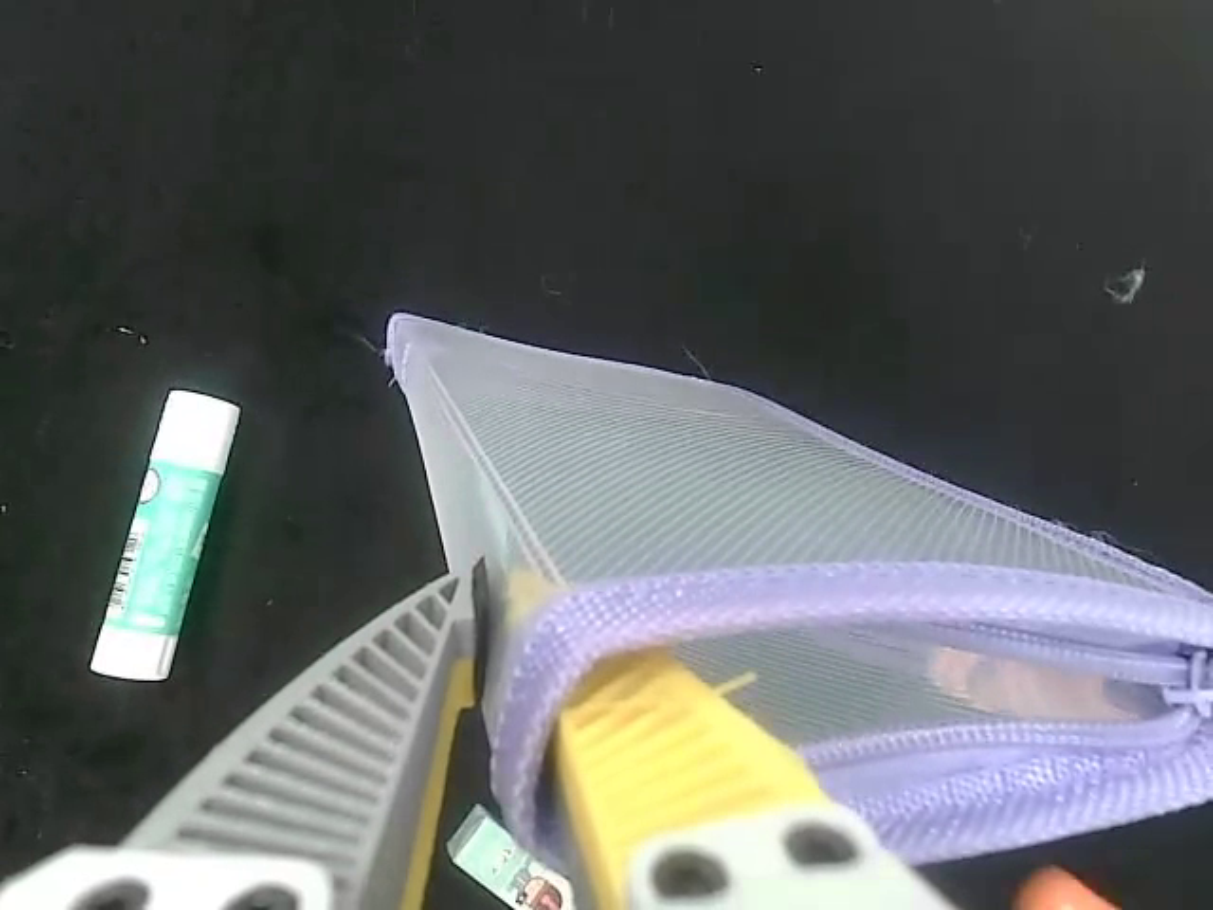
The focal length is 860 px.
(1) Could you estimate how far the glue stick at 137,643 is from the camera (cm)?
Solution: Roughly 24.4 centimetres
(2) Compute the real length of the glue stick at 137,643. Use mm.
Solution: Roughly 82 millimetres
